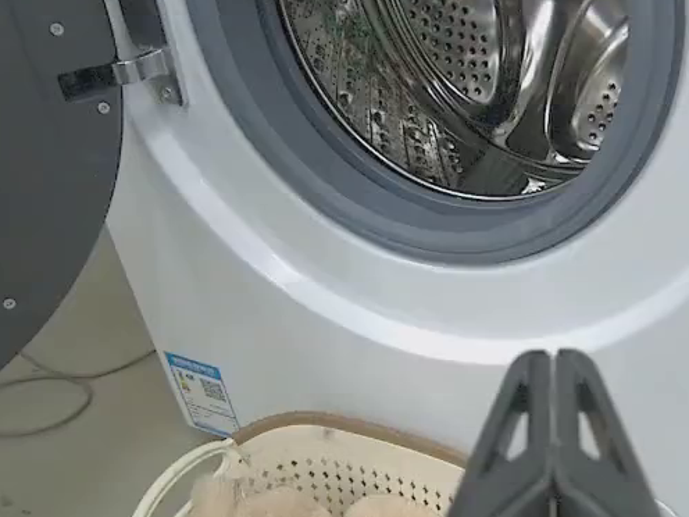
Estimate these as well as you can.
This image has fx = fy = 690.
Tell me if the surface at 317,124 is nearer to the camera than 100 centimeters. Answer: Yes.
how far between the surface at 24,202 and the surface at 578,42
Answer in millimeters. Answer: A string stretched from the surface at 24,202 to the surface at 578,42 would measure 541 millimeters.
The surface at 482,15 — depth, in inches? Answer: Measured from the camera, the surface at 482,15 is 31.1 inches away.
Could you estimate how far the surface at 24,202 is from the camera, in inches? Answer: Measured from the camera, the surface at 24,202 is 20.6 inches away.
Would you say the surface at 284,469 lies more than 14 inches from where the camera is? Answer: Yes.
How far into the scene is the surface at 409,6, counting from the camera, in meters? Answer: From where the picture was taken, the surface at 409,6 is about 0.830 meters away.
